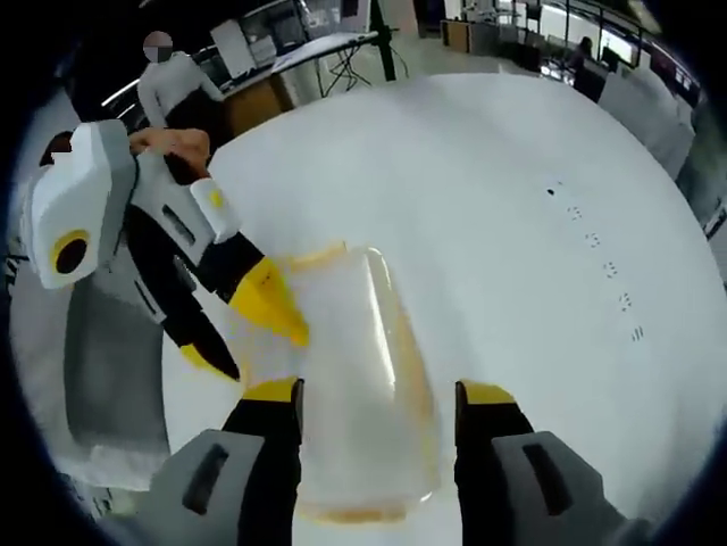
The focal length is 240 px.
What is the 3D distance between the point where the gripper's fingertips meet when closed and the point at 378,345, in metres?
0.07

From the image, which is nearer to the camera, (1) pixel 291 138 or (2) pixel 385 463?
(2) pixel 385 463

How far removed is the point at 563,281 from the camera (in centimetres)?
18.8

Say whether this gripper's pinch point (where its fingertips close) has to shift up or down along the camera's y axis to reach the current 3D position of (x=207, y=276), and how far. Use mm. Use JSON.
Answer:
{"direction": "up", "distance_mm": 55}

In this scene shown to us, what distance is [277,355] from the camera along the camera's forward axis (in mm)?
213

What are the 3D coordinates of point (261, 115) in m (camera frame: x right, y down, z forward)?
(-0.834, -1.210, 1.362)

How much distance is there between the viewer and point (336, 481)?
0.15m

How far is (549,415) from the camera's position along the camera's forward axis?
0.14 m

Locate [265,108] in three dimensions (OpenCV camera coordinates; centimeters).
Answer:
(-79.9, -124.7, 132.7)

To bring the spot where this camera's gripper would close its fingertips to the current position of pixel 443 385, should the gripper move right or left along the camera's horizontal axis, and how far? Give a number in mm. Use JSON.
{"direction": "right", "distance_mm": 46}

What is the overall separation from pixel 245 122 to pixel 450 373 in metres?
1.97

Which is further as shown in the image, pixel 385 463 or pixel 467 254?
pixel 467 254

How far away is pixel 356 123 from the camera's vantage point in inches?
14.94

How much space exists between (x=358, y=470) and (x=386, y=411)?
0.06 m

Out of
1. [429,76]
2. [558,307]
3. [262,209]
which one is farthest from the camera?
[429,76]

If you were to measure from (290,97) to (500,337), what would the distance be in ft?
6.97

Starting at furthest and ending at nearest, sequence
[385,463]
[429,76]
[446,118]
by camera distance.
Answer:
1. [429,76]
2. [446,118]
3. [385,463]

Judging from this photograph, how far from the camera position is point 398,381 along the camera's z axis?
7.25 inches

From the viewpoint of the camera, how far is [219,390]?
204mm

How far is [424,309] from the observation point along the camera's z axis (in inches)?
8.18

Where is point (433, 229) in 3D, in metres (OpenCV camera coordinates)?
(0.063, -0.050, 0.243)

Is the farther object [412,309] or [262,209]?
[262,209]

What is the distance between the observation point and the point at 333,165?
32.5cm

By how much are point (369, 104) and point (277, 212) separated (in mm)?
327

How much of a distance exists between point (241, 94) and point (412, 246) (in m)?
1.82

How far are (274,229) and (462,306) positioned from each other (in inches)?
9.50

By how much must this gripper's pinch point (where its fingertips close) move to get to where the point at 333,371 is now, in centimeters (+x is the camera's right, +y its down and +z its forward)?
(-4.6, 2.7, 7.0)
